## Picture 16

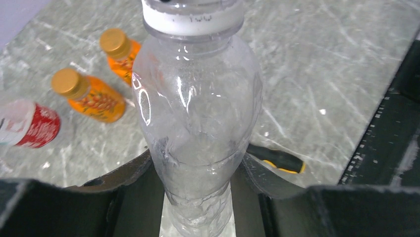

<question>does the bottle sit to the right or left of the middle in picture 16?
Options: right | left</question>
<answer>left</answer>
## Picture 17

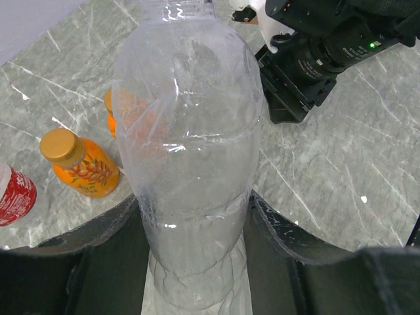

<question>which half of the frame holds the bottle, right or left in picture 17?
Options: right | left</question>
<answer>left</answer>
